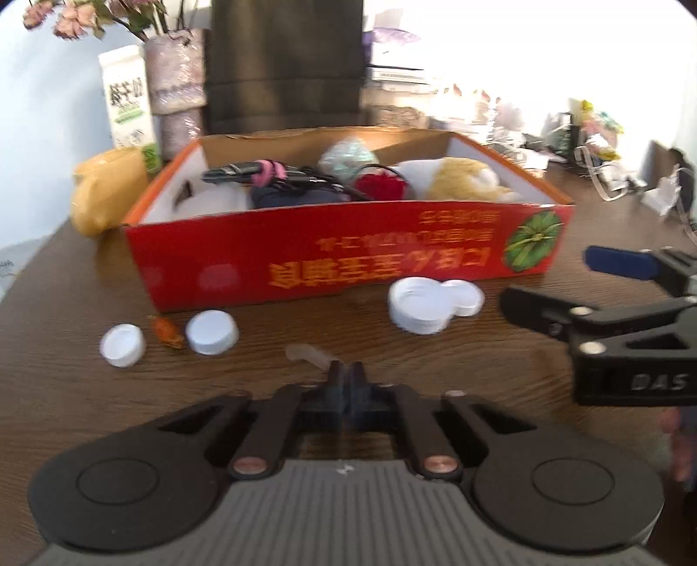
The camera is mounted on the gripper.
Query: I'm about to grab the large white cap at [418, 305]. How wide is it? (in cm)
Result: 4.2 centimeters
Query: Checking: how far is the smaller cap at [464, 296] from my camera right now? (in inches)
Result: 8.4 inches
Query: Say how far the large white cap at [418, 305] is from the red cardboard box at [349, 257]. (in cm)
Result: 5.2 centimeters
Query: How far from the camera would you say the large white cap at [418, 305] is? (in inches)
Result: 7.8 inches
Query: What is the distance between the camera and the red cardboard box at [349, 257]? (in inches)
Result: 7.9 inches
